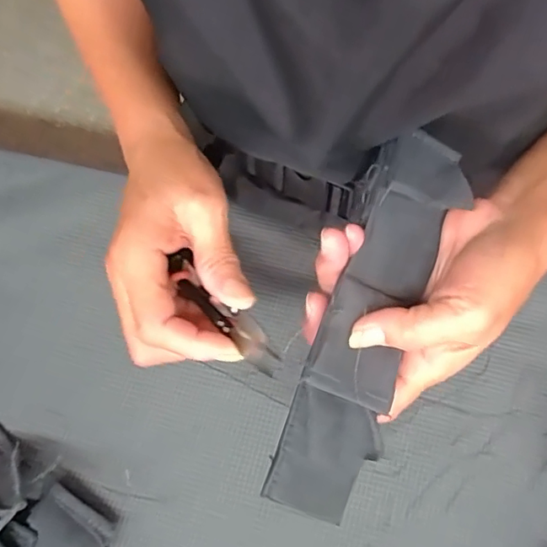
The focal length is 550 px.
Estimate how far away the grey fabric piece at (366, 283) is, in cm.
26.0
